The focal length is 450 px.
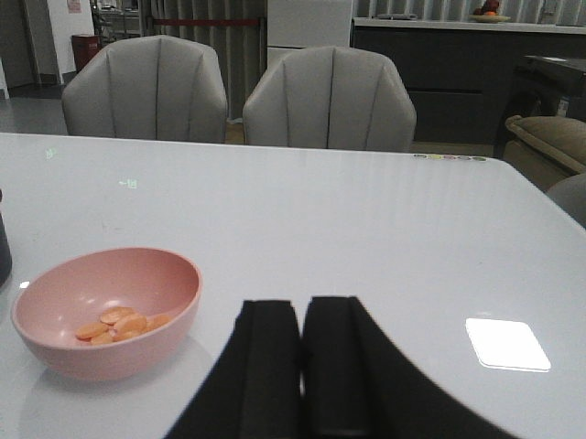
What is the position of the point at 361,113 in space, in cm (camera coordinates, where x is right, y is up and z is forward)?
(20.2, 27.1, 128.8)

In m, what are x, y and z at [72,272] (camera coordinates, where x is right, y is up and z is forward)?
(-0.181, -0.053, 0.378)

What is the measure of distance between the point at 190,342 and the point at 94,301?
0.090m

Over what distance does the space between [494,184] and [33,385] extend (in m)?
0.694

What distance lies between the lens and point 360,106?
128.7 cm

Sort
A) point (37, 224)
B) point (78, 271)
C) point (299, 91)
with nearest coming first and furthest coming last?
point (78, 271), point (37, 224), point (299, 91)

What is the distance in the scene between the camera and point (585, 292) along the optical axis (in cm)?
45.5

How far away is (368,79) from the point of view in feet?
4.173

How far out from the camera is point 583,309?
0.443 meters

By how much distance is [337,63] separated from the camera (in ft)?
4.299

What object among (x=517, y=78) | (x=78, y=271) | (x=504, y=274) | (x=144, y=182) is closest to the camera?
(x=78, y=271)

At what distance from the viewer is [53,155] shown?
816mm

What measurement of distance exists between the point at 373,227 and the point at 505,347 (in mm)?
236

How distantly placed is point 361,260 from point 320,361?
1.394 feet

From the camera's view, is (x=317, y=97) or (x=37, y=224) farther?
(x=317, y=97)

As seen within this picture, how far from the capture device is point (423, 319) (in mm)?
418

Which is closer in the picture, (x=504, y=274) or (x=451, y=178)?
(x=504, y=274)

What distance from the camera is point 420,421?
7.0 cm

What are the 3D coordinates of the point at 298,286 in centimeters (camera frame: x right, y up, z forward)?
(0.9, -7.9, 45.9)

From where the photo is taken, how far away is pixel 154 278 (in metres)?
0.407

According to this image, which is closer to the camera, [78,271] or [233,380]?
[233,380]

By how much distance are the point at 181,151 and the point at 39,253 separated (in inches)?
15.97

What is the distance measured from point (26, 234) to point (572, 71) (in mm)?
1796
